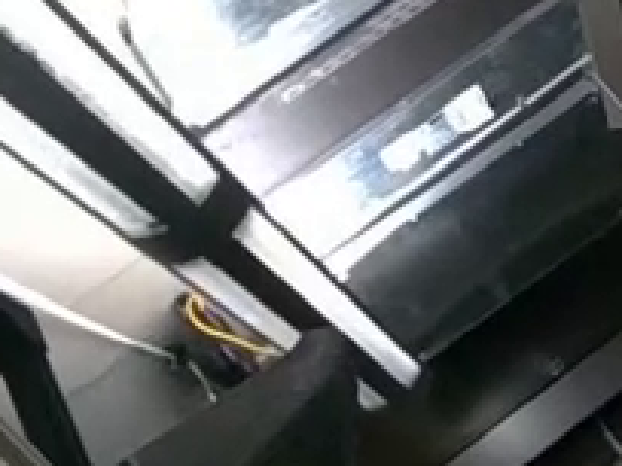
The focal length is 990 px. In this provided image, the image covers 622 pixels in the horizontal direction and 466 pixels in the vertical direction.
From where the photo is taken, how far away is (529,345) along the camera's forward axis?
3440 mm

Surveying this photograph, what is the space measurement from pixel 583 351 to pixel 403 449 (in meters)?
0.722

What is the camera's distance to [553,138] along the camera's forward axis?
9.144 ft

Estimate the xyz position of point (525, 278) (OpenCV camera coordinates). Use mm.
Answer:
(728, 155, 3287)

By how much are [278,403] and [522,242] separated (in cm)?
310.3

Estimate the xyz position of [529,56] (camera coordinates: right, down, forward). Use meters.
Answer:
(0.562, -0.458, 2.492)

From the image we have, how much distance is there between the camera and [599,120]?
2.830 metres

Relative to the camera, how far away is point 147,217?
73.83 inches

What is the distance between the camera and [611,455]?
134.01 inches

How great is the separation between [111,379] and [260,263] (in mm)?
1720

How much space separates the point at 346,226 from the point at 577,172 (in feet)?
2.654

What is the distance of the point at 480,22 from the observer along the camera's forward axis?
2.333 metres

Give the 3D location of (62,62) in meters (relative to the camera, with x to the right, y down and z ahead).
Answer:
(-0.347, -0.249, 1.530)

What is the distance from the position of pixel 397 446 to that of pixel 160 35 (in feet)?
6.518

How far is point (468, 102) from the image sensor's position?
2515 mm

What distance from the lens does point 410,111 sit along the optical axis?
2.449 metres

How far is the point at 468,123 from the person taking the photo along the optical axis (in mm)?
2572

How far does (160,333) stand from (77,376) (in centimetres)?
30.2
